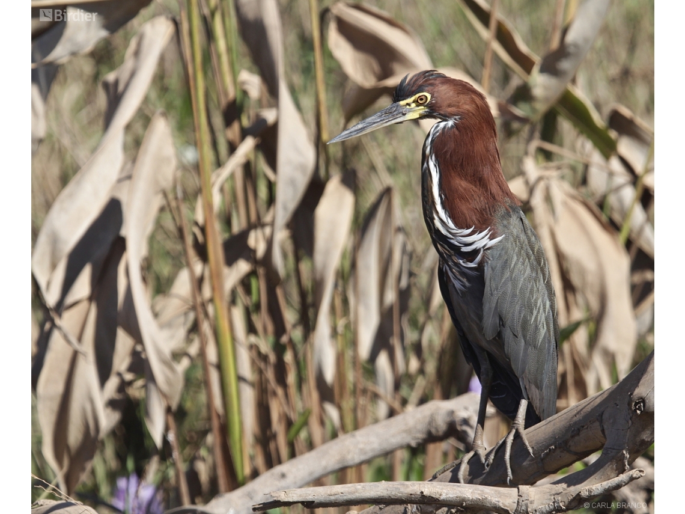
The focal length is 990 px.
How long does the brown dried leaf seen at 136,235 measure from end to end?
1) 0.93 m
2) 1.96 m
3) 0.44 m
3

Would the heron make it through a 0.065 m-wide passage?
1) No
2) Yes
1

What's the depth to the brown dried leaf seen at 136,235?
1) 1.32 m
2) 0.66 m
1

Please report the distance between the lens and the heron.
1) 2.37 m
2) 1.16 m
2

